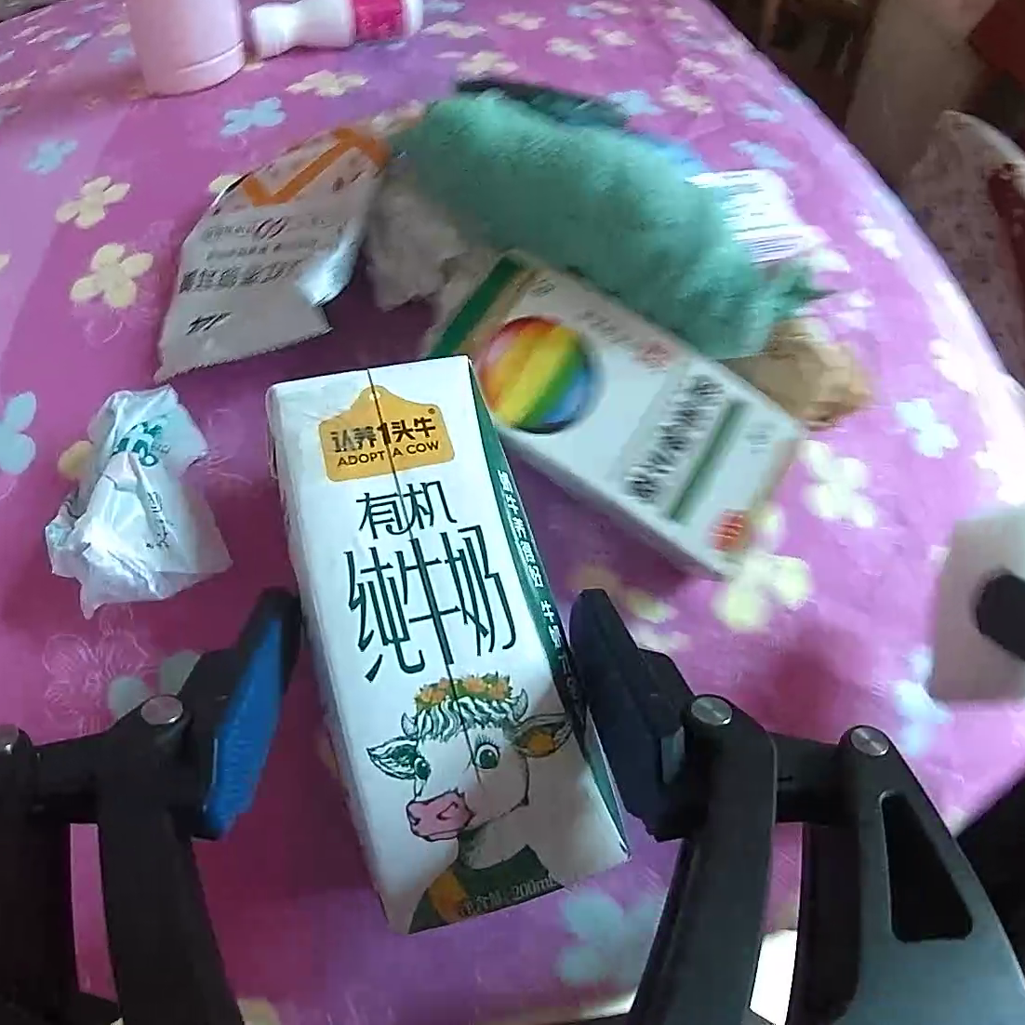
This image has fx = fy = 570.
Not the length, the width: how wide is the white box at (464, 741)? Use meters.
Approx. 0.05 meters

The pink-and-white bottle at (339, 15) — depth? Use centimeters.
Approx. 28 centimeters

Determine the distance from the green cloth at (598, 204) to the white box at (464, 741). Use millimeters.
Approx. 126 millimeters

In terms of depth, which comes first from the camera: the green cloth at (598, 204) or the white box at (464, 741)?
The white box

